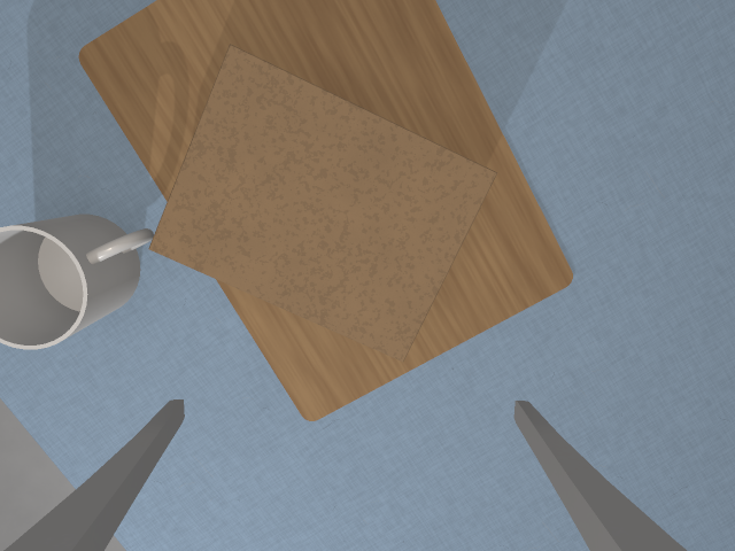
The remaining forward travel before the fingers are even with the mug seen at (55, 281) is 14 inches.
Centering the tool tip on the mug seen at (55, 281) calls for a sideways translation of 10 inches left.
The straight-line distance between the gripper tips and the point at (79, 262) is 13 inches.
